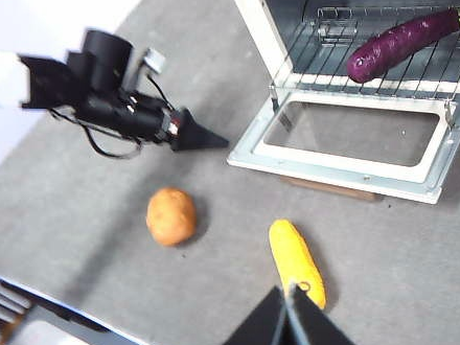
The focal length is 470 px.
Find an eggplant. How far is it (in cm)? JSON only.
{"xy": [405, 43], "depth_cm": 55.2}
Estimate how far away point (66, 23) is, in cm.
149.8
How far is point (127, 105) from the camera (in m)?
0.623
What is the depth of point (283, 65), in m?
0.679
